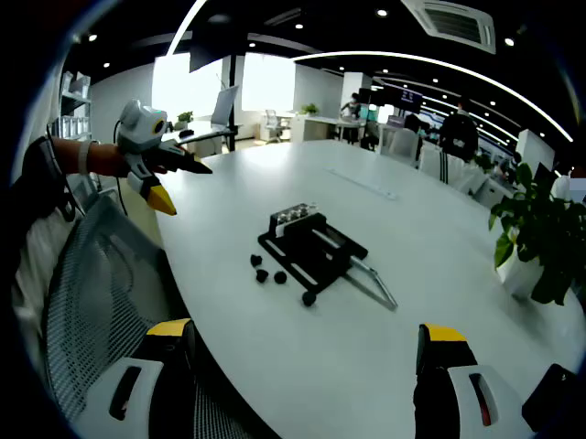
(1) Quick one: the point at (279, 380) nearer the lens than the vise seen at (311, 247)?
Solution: yes
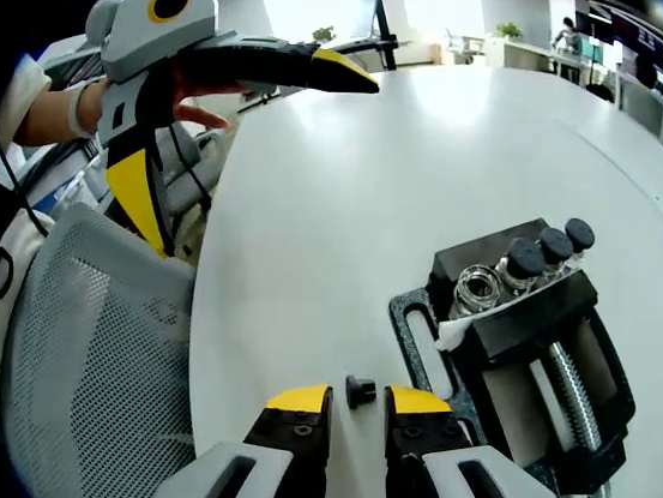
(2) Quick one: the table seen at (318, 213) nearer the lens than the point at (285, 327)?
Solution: no
